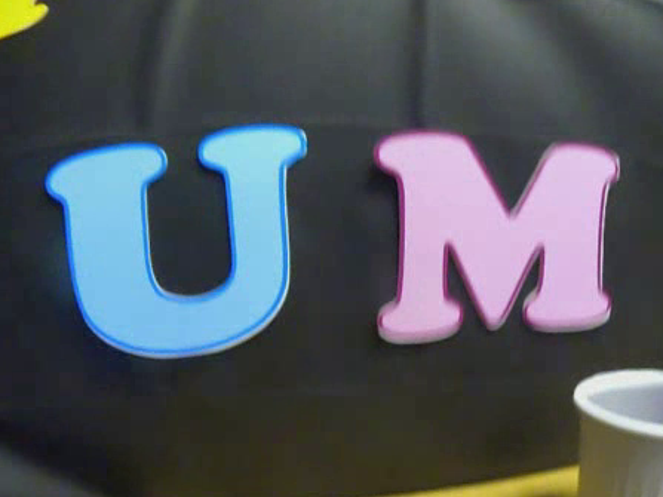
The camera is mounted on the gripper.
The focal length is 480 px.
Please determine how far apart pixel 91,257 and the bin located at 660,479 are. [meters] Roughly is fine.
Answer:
About 0.52 metres
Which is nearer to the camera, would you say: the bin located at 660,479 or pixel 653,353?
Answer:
The bin located at 660,479
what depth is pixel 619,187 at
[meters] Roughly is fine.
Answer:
About 0.43 metres
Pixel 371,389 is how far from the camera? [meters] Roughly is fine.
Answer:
About 0.44 metres
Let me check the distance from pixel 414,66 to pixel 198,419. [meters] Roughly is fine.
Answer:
About 0.43 metres
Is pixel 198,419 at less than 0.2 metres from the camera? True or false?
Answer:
False
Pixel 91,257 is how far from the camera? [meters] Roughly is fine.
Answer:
About 0.40 metres
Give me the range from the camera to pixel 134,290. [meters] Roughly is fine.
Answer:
About 0.41 metres
